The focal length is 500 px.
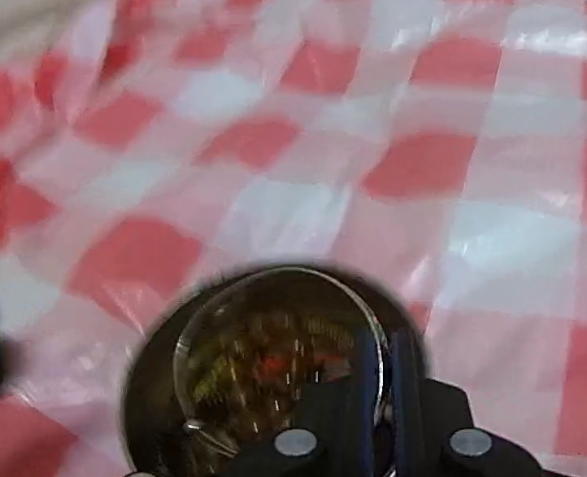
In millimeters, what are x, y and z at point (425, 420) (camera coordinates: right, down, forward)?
(24, 35, 88)

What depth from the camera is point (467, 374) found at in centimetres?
17.1

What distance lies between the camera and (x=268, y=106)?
0.34 metres

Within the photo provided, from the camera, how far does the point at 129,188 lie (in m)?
0.28

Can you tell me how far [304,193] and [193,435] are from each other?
0.14 m

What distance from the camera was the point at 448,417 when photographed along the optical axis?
87 mm

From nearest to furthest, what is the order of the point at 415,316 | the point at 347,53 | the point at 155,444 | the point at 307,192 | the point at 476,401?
the point at 155,444 → the point at 476,401 → the point at 415,316 → the point at 307,192 → the point at 347,53

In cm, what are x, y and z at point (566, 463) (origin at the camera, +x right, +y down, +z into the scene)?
(8.4, 7.4, 13.2)

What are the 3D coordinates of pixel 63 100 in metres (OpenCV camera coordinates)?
(-0.188, -0.106, 0.360)

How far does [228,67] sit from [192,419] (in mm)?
294

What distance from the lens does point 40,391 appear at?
0.613 ft

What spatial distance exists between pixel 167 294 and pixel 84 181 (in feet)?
0.40

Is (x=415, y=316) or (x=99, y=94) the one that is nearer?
(x=415, y=316)

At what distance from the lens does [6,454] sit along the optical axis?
167mm

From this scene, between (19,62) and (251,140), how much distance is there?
0.28 metres

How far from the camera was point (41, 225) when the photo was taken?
0.26 m

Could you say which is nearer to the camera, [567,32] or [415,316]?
[415,316]

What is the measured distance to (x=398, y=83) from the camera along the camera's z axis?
316mm

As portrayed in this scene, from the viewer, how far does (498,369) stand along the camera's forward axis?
16.7 centimetres

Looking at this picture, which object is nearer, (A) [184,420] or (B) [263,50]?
(A) [184,420]

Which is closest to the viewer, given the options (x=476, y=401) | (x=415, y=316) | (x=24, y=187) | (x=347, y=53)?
(x=476, y=401)

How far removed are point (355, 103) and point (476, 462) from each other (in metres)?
0.28

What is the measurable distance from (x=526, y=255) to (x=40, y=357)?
21.4 cm
